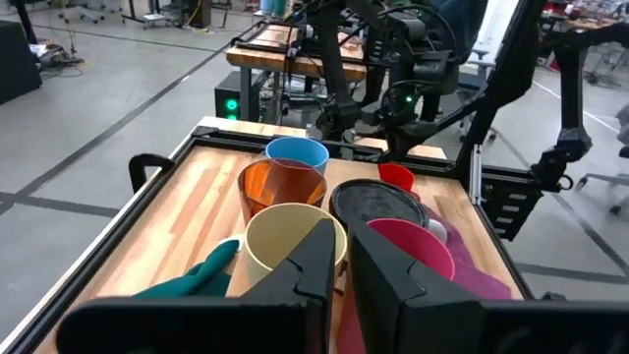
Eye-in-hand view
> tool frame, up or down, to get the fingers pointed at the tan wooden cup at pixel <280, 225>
Down.
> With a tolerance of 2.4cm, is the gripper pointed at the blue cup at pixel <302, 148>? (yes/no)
No.
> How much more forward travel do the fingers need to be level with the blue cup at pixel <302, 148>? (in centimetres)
30.8cm.
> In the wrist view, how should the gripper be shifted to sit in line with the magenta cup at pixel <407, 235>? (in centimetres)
Right 6.4cm, down 7.7cm.
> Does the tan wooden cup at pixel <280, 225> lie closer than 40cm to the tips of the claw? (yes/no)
Yes.
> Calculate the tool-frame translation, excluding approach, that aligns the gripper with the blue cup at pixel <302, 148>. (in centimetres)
Left 3.0cm, down 4.9cm.
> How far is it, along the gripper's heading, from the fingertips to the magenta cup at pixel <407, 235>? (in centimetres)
13.4cm.
